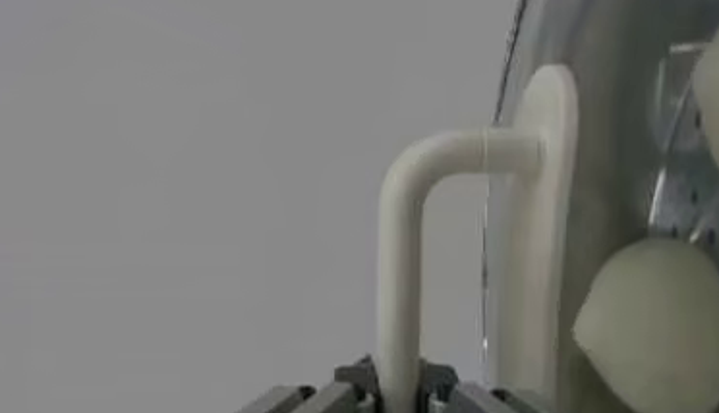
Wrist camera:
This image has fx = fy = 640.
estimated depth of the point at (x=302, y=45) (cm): 53.6
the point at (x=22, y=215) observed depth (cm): 56.4
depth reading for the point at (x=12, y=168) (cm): 56.0
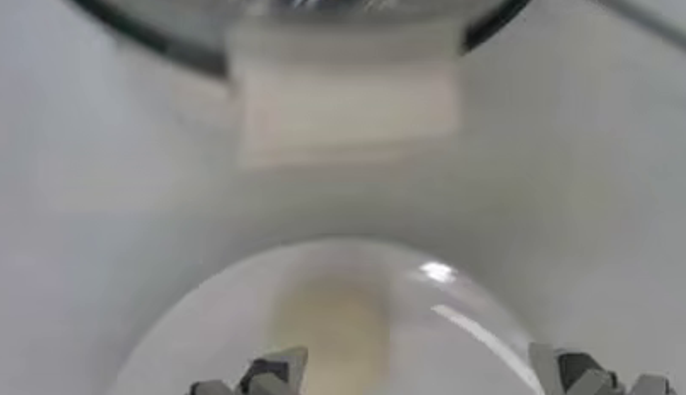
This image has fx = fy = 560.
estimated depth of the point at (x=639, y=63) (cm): 43.0
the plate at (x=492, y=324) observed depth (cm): 37.7
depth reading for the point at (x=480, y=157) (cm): 40.9
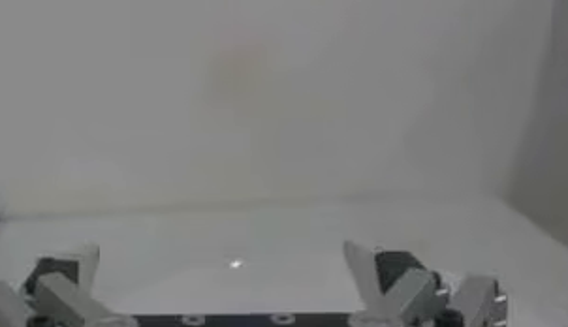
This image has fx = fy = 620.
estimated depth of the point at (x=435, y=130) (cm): 66.9
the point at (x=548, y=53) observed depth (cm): 66.3
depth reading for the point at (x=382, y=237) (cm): 59.0
